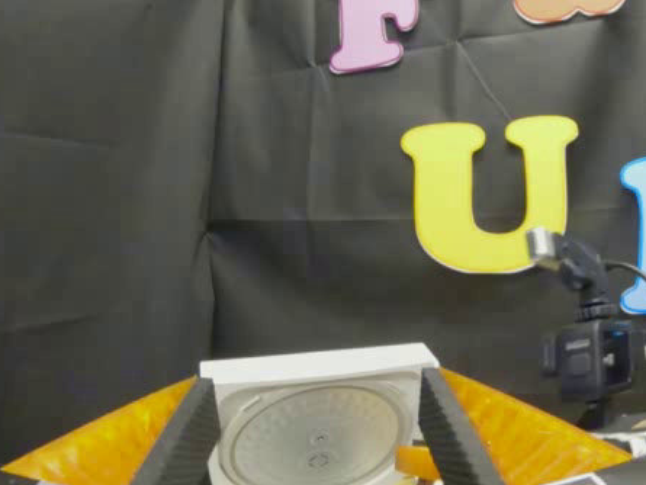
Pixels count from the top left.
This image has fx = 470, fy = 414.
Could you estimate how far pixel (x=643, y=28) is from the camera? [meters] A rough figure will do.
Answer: Depth: 0.65 meters.
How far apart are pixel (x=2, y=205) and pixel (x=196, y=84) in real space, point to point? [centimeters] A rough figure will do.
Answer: Somewhere around 64 centimeters.
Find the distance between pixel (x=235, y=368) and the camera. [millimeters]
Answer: 434 millimeters.
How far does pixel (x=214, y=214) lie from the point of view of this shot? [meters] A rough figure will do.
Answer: About 1.15 meters from the camera.
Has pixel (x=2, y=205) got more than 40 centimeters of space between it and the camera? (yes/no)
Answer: yes
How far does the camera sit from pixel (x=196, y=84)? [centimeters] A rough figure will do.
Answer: The depth is 112 centimeters.
